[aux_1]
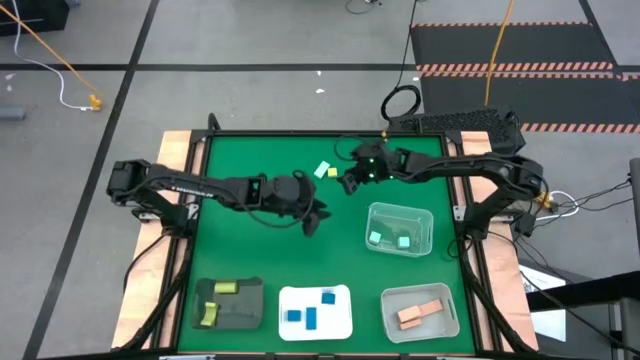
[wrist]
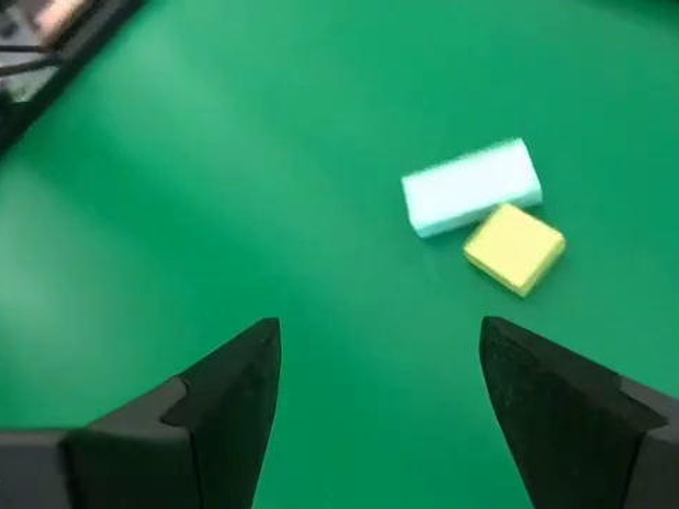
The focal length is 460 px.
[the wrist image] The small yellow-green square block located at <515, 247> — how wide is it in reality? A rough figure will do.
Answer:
4 cm
